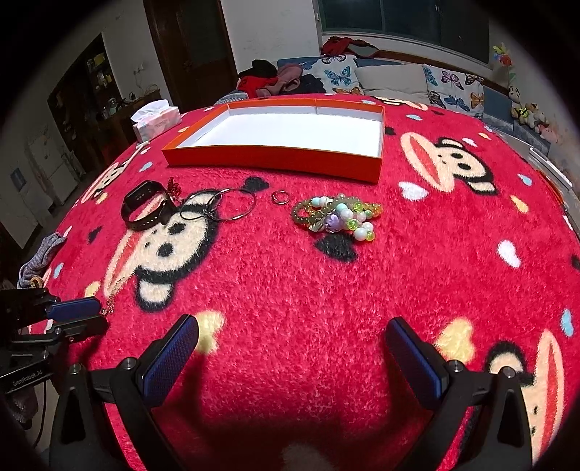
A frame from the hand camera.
### How far does point column 331, row 206 lie from the point of view of this shot? Answer in a sentence.
It's 6.5 in away.

### Camera distance of point column 190, row 170? Tell me briefly.
Around 10.6 in.

### How far apart, point to point, are point column 190, row 170 and point column 331, row 206? Tell me briefly.
Around 8.4 in, point to point.

### How far does point column 241, row 80 lie from the point of view of this shot? Tell me briefly.
Depth: 48.1 in.

